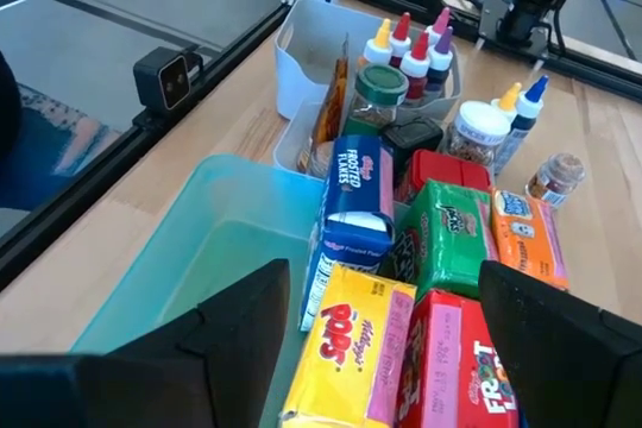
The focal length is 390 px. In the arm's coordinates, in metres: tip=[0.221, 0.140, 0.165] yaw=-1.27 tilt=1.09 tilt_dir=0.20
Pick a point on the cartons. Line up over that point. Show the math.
Cartons: at (451, 249)
Spot straight below the gripper: (350, 354)
Error right in the picture: about 0.053 m
Error up in the picture: about 0.060 m
Picture right, in the arm's axes = (cos(yaw), sin(yaw)) = (cos(-1.27), sin(-1.27)) = (0.296, -0.955)
Picture up, in the arm's axes = (-sin(yaw), cos(yaw)) = (0.955, 0.296)
Move = error right * picture right + error up * picture up = 0.053 * (0.296, -0.955) + 0.060 * (0.955, 0.296) = (0.073, -0.033) m
Goal = tip + move = (0.221, 0.140) + (0.073, -0.033) = (0.294, 0.107) m
Distance to move = sqrt(0.073^2 + (-0.033)^2) = 0.080 m
Already lined up (within 0.02 m)? 0.080 >= 0.02, so no
